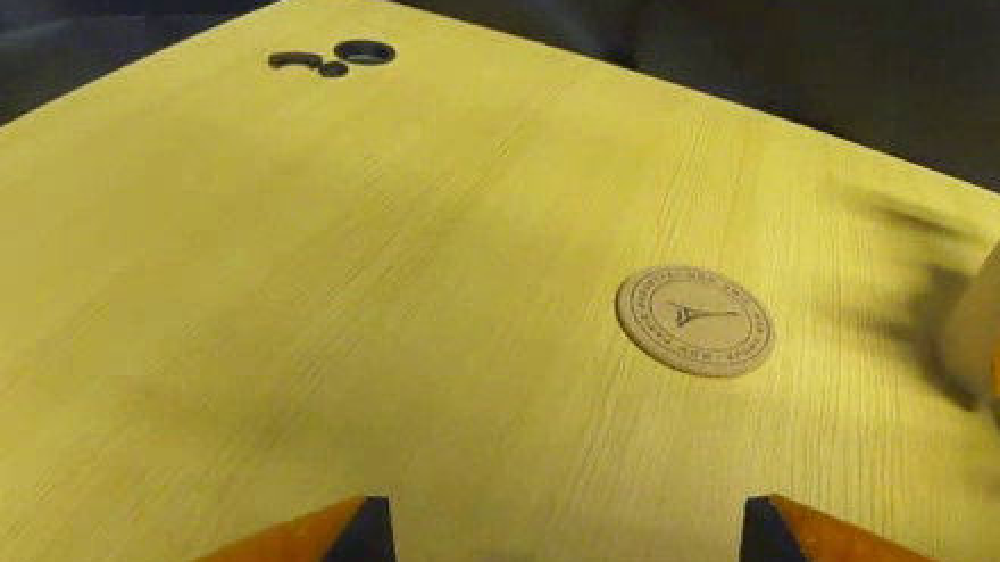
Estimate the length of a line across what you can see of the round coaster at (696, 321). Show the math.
Physical size: about 9.4 cm
Edges: (614, 298), (777, 343)
Apparent size = sqrt((777 - 614)^2 + (343 - 298)^2) = 169 px
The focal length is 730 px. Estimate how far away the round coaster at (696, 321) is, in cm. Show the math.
Depth = focal length * physical size / apparent size = 730 * 9.4 / 169 = 40.6 cm
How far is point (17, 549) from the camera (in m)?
0.171
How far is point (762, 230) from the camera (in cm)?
48.3
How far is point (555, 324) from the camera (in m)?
0.361
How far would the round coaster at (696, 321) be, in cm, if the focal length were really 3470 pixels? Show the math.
Depth = focal length * physical size / apparent size = 3470 * 9.4 / 169 = 193.0 cm
